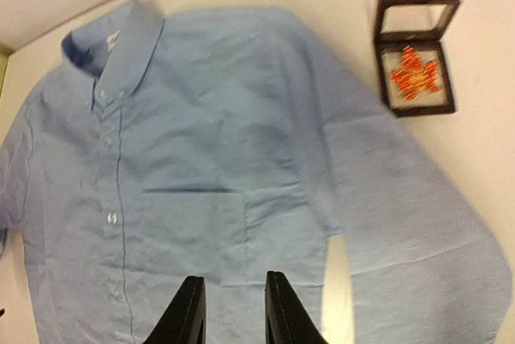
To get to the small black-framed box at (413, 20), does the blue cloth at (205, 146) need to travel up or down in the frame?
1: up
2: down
1

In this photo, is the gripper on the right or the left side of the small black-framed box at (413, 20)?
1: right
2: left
2

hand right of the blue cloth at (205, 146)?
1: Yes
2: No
1

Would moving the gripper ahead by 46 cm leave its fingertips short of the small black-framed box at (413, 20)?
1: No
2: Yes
1

